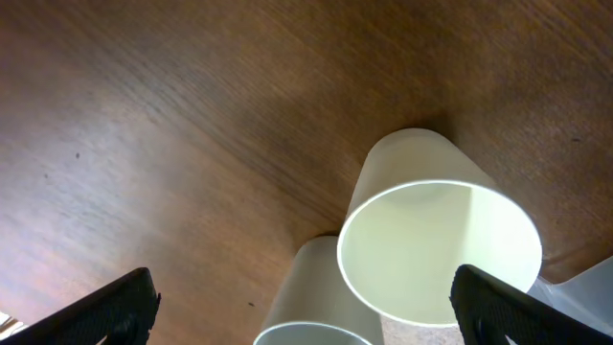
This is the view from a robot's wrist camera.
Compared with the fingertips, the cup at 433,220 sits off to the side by 0.076 metres right.
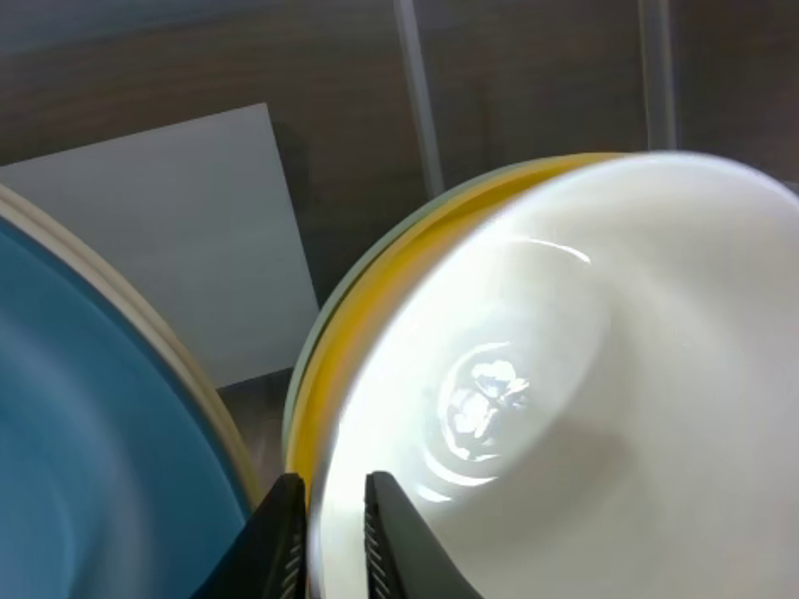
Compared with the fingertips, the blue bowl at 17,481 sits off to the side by 0.078 metres left.
